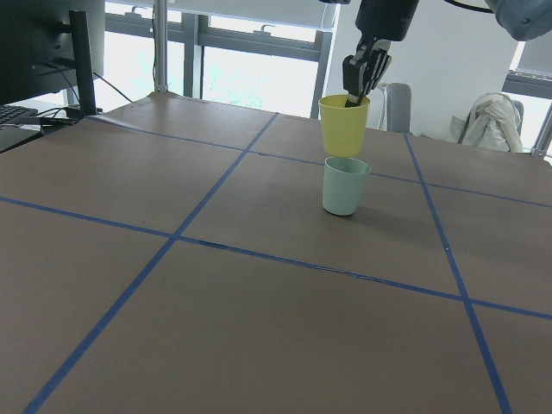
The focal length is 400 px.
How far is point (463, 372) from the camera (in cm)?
41.0
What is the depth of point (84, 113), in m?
1.020
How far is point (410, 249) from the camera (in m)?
0.614
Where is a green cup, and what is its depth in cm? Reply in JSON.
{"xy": [345, 185], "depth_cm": 65.2}
